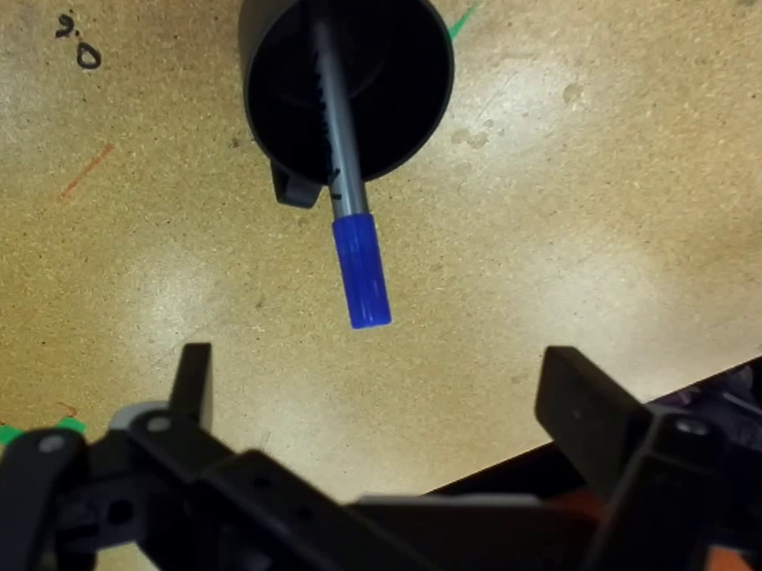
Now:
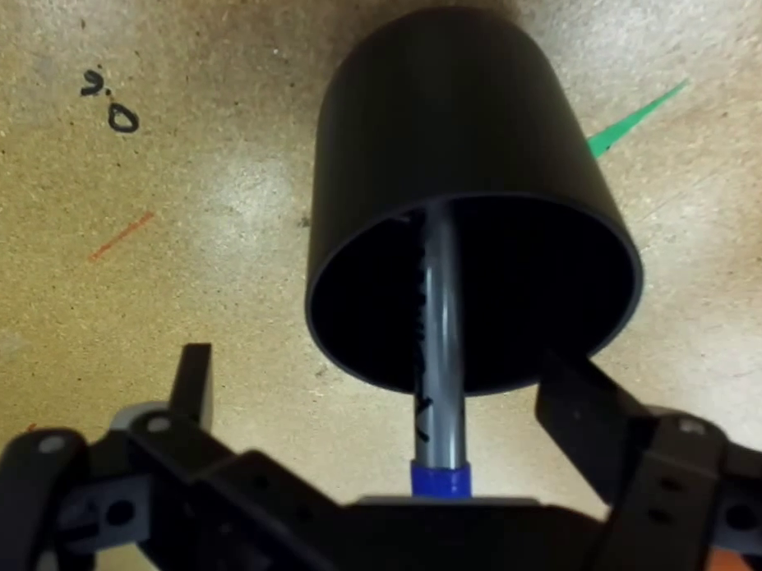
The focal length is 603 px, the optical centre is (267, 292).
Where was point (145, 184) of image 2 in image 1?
[106, 117]
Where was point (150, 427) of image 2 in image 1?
on the gripper
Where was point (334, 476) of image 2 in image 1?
[284, 432]
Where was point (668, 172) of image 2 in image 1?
[487, 74]
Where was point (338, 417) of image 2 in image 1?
[279, 354]
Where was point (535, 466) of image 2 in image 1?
[450, 391]
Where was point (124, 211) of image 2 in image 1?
[88, 146]
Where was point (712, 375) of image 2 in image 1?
[564, 263]
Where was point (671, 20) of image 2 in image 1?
out of view
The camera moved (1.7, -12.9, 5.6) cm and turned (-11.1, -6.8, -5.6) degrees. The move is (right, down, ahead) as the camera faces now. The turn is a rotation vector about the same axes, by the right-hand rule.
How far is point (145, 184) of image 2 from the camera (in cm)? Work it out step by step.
Same point in image 1: (106, 117)
Lens distortion: small
Without the rotation = (106, 117) rotated by (11.1, 6.8, 5.6) degrees = (195, -26)
Parallax in y = -26 - 184 = -210 px
Pixels from centre = -26 - 292 = -318 px
Depth = (focal length * move down - pixels from centre * move ahead) / parallax = (603 * (-12.9) - (-318) * 5.6) / (-210) = (-7778.7 - (-1780.8)) / (-210) = -5997.9 / (-210) = 28.6 cm
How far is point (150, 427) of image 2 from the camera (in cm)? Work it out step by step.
Same point in image 1: it moves with the camera, so can't triangulate
Estimated depth ~ 11.3 cm
